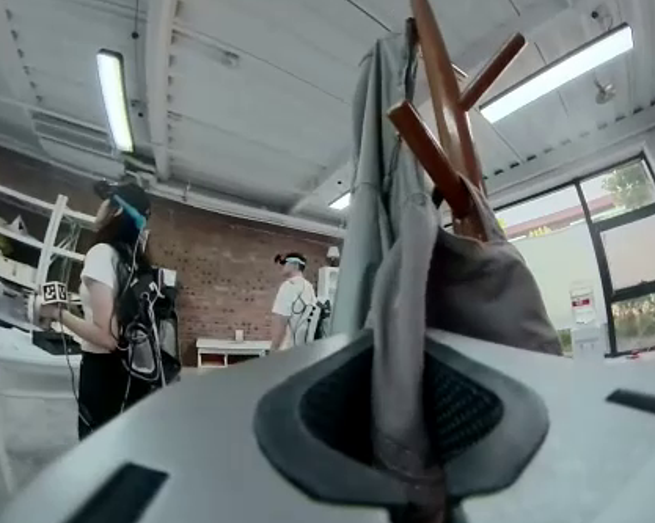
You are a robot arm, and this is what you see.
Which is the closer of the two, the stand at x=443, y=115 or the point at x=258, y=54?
stand at x=443, y=115
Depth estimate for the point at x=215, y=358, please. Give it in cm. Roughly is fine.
285
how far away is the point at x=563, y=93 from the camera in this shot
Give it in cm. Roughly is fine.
106
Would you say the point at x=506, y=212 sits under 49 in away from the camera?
No
